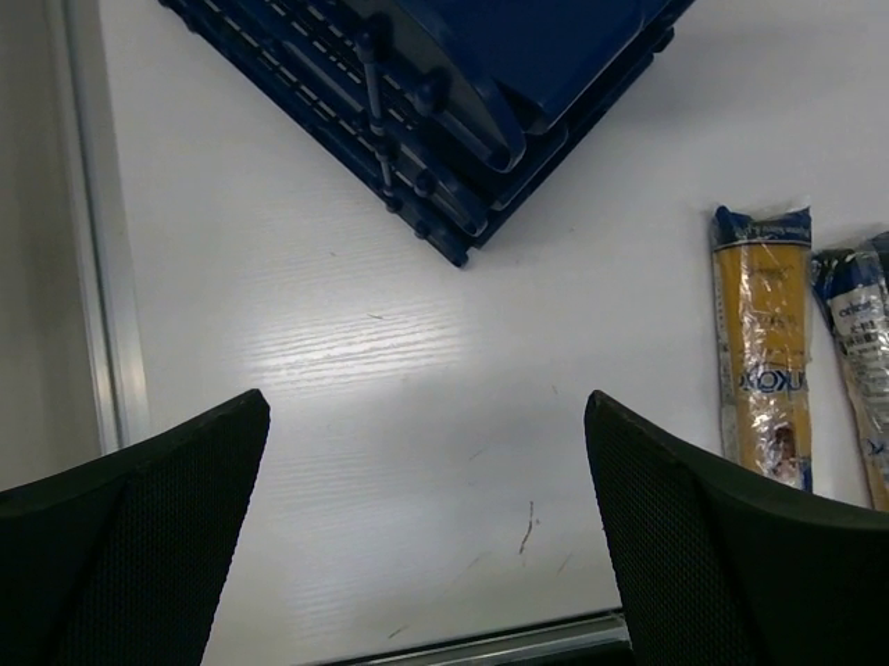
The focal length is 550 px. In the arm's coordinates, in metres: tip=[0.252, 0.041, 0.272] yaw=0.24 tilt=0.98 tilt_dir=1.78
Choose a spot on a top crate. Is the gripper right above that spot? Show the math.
Top crate: at (452, 103)
Spot straight below the gripper: (420, 392)
Gap right in the picture ≈ 0.009 m
Gap up in the picture ≈ 0.109 m
Picture right, in the arm's axes = (cos(yaw), sin(yaw)) = (cos(0.24), sin(0.24)) = (0.971, 0.238)
Picture up, in the arm's axes = (-sin(yaw), cos(yaw)) = (-0.238, 0.971)
Move = gap right · picture right + gap up · picture up = 0.009 · (0.971, 0.238) + 0.109 · (-0.238, 0.971) = (-0.017, 0.108) m
Target = tip + move = (0.252, 0.041) + (-0.017, 0.108) = (0.235, 0.149) m
Length of the move = √((-0.017)² + 0.108²) = 0.109 m
Lined up (within 0.02 m)? 0.109 ≥ 0.02, so no
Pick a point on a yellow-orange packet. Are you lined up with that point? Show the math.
Yellow-orange packet: at (760, 255)
Spot straight below the gripper: (420, 392)
Gap right in the picture ≈ 0.248 m
Gap up in the picture ≈ 0.103 m
Picture right, in the arm's axes = (cos(yaw), sin(yaw)) = (cos(0.24), sin(0.24)) = (0.971, 0.238)
Picture up, in the arm's axes = (-sin(yaw), cos(yaw)) = (-0.238, 0.971)
Move = gap right · picture right + gap up · picture up = 0.248 · (0.971, 0.238) + 0.103 · (-0.238, 0.971) = (0.216, 0.159) m
Target = tip + move = (0.252, 0.041) + (0.216, 0.159) = (0.468, 0.200) m
Length of the move = √(0.216² + 0.159²) = 0.268 m
Lined up (within 0.02 m)? 0.268 ≥ 0.02, so no
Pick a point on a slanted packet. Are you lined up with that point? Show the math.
Slanted packet: at (850, 271)
Spot straight below the gripper: (420, 392)
Gap right in the picture ≈ 0.322 m
Gap up in the picture ≈ 0.094 m
Picture right, in the arm's axes = (cos(yaw), sin(yaw)) = (cos(0.24), sin(0.24)) = (0.971, 0.238)
Picture up, in the arm's axes = (-sin(yaw), cos(yaw)) = (-0.238, 0.971)
Move = gap right · picture right + gap up · picture up = 0.322 · (0.971, 0.238) + 0.094 · (-0.238, 0.971) = (0.290, 0.168) m
Target = tip + move = (0.252, 0.041) + (0.290, 0.168) = (0.542, 0.209) m
Length of the move = √(0.290² + 0.168²) = 0.335 m
Lined up (within 0.02 m)? 0.335 ≥ 0.02, so no
